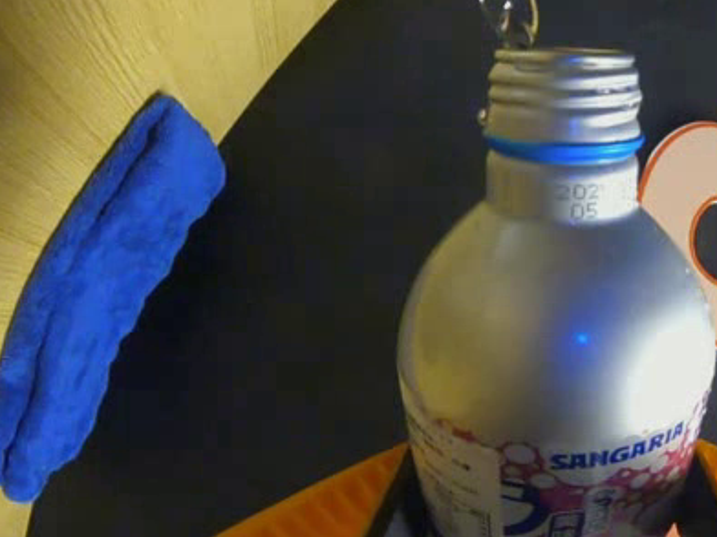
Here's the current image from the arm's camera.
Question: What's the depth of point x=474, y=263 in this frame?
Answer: ~9.3 centimetres

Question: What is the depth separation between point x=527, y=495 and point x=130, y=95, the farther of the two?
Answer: ~26.3 centimetres

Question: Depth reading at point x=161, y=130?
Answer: ~39.0 centimetres

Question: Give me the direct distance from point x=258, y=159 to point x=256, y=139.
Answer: ~2.1 centimetres

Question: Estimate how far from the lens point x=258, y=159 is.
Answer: ~45.4 centimetres

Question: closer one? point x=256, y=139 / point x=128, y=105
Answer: Point x=128, y=105

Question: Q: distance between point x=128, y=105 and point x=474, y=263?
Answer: ~33.9 centimetres

